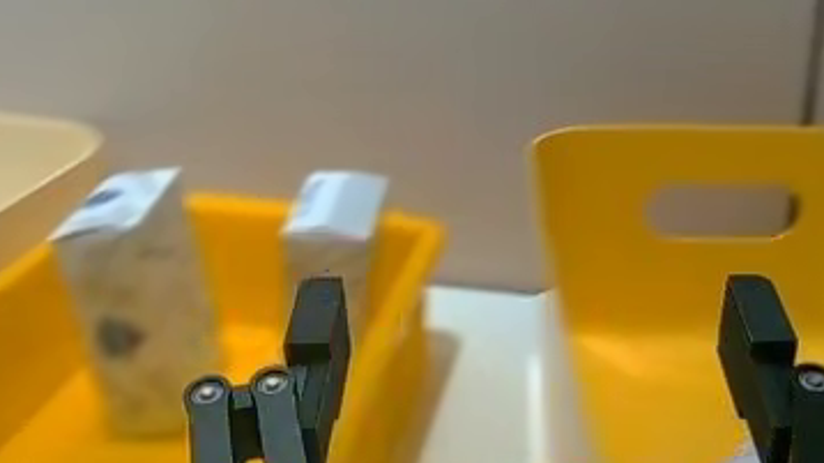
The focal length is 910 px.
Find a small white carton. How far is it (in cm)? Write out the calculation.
Pixel: (125, 252)
Edges: (108, 181), (172, 431)
Span in the image = √((172 − 108)² + (431 − 181)²) = 258 px
Physical span ≈ 11.0 cm
Depth = focal length × physical span ÷ span in the image = 910 × 11.0 ÷ 258 = 38.8 cm
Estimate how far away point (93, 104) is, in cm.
53.9
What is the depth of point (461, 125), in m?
0.498
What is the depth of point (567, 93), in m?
0.481
